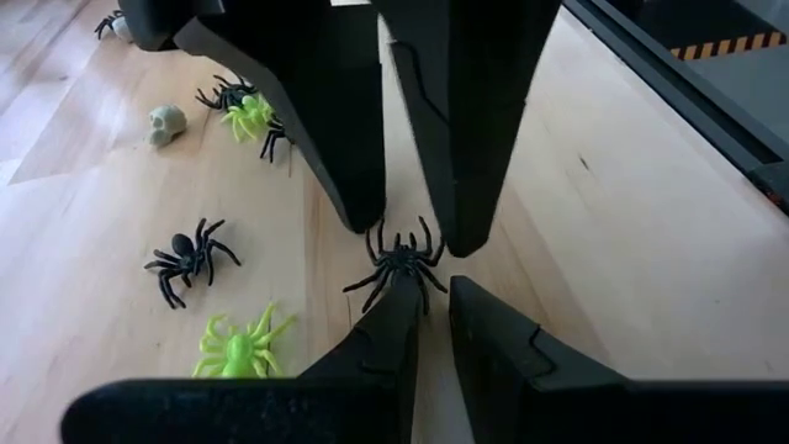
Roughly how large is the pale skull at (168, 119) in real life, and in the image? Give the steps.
True size ≈ 1.6 cm
Endpoints: (168, 106), (168, 143)
Size in the image = 143 - 106 = 37 px
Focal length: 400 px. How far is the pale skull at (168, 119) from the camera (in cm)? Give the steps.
Depth = focal length × true size / size in the image = 400 × 1.6 / 37 = 17.3 cm
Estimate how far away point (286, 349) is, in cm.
10.9
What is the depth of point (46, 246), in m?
0.148
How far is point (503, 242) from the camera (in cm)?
12.1
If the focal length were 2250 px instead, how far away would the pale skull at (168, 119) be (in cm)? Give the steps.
Depth = focal length × true size / size in the image = 2250 × 1.6 / 37 = 97.3 cm
